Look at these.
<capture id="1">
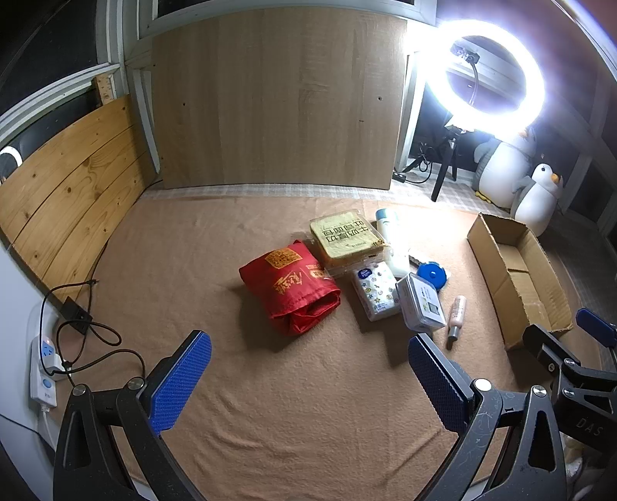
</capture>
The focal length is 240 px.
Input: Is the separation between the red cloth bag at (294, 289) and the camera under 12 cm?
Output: no
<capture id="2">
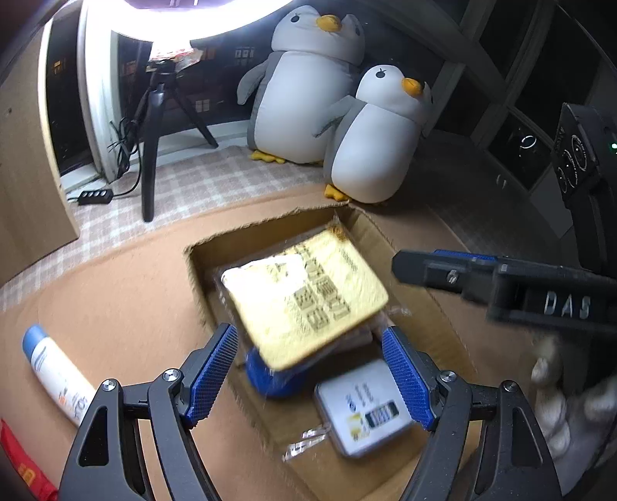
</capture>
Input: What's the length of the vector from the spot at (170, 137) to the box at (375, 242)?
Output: about 37.8 cm
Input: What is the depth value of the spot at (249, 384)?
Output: about 16.7 cm
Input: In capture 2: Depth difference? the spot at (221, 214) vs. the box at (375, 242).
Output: about 4.5 cm
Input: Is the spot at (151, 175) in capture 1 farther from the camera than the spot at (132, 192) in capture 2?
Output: yes
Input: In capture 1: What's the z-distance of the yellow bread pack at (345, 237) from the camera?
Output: about 33.6 cm
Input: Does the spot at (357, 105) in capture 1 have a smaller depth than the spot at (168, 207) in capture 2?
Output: no
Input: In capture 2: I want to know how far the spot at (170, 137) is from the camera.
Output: about 33.3 cm
